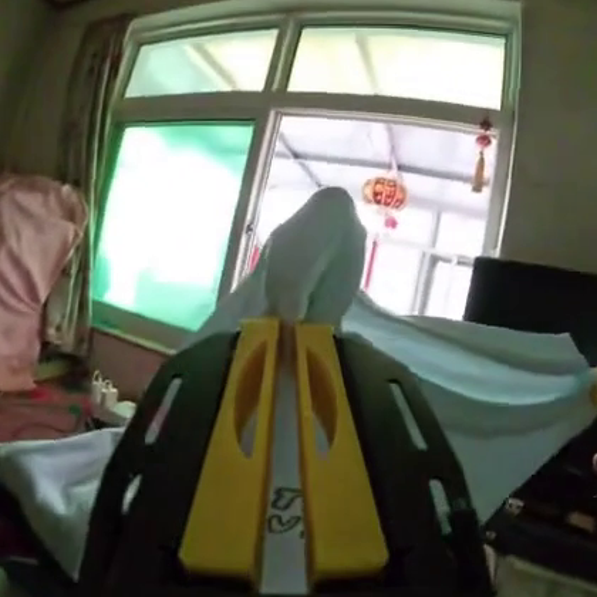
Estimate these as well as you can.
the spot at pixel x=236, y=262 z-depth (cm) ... 153.1
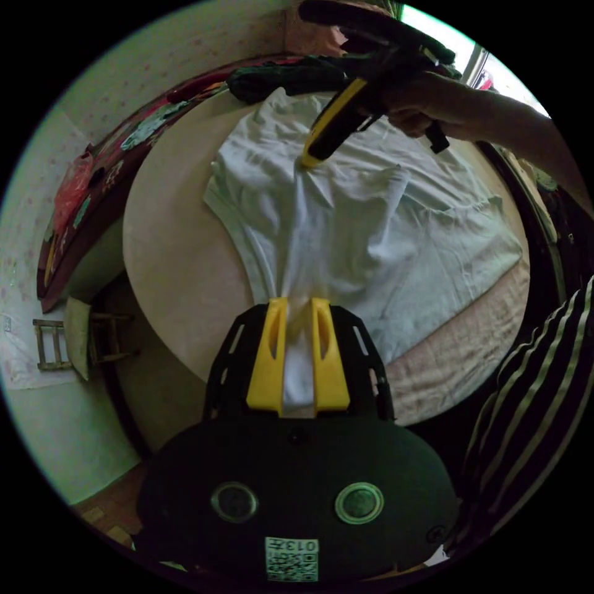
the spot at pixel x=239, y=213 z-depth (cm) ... 18.4
